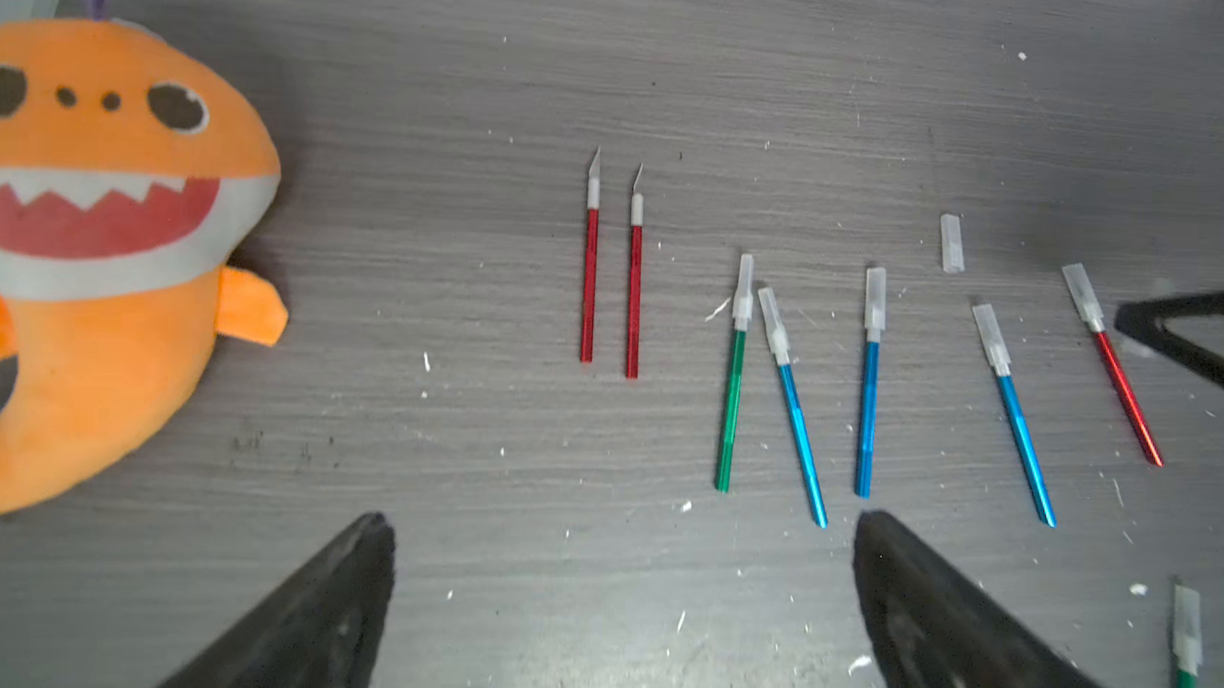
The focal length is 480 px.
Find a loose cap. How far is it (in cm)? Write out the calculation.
Location: (951, 243)
Opposite edges: (950, 214), (953, 273)
Size in pixels = √((953 − 950)² + (273 − 214)²) = 59 px
True size ≈ 4.3 cm
Distance from the camera = focal length × true size / size in pixels = 480 × 4.3 / 59 = 35.0 cm
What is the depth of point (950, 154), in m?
0.383
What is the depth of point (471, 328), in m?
0.296
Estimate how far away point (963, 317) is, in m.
0.351
